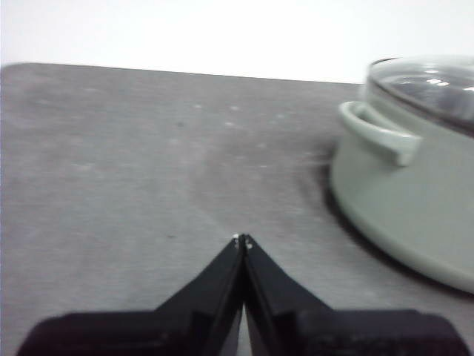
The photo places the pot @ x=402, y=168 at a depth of 258 millimeters.
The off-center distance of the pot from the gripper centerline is 122 millimeters to the right.
